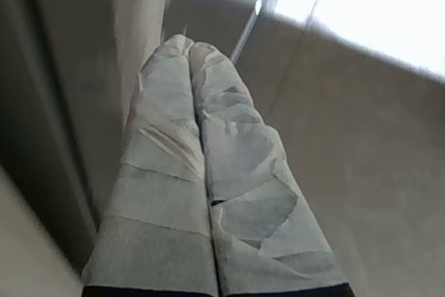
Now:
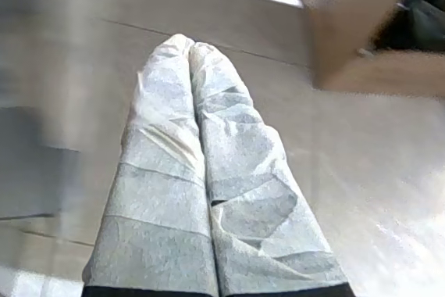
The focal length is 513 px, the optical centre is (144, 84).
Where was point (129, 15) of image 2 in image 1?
[300, 76]
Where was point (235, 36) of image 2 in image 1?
[409, 116]
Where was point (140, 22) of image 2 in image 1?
[310, 85]
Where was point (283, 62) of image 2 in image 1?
out of view
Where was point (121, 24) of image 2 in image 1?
[290, 84]
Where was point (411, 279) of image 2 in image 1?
out of view
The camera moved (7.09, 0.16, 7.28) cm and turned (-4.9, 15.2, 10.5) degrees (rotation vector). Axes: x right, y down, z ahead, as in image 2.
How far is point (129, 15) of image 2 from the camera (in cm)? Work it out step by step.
In image 1: (300, 76)
Lens distortion: small
Corrected for the turn = (300, 76) rotated by (4.9, -15.2, -10.5) degrees = (153, 18)
Disparity in x = 153 - 129 = 24 px
Pixels from centre = 153 - 144 = 9 px
Depth = (focal length * move right - pixels from centre * move ahead) / disparity = (513 * 7.09 - 9 * 7.28) / 24 = (3637.17 - 65.52) / 24 = 3571.65 / 24 = 148.8 cm
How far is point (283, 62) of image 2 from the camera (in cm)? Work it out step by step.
In image 1: out of view, so can't triangulate
Depth by eye: about 143.1 cm
